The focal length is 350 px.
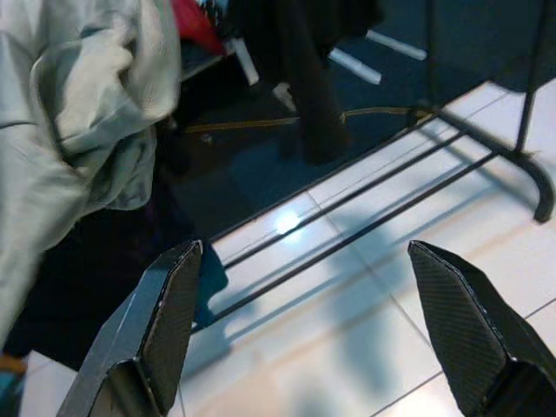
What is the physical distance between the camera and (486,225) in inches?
33.60

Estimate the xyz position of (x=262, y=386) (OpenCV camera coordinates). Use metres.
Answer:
(-0.035, 0.413, 0.791)

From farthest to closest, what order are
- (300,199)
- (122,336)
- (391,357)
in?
(300,199)
(391,357)
(122,336)

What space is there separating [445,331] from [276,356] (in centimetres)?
80.5

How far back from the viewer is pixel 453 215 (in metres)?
0.901

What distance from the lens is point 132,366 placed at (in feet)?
0.218

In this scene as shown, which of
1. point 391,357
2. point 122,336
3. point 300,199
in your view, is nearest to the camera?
point 122,336

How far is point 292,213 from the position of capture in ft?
3.593

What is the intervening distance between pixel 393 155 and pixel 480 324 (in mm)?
1121

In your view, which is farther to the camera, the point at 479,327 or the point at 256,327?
the point at 256,327

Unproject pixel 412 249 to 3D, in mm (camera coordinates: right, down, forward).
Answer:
(45, 15, 118)

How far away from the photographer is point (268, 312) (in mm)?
907

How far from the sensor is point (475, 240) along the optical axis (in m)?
0.836

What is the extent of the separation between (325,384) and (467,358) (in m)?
0.762

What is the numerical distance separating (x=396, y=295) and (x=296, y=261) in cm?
28.3

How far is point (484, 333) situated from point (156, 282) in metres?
0.075

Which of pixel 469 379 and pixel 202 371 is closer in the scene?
pixel 469 379

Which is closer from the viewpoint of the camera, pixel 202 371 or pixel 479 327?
pixel 479 327

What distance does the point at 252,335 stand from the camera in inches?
34.60

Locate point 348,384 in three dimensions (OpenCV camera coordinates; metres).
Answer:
(0.149, 0.381, 0.737)

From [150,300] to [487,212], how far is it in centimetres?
97.0

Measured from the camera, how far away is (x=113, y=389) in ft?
0.213

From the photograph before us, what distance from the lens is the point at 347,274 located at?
89.5 centimetres
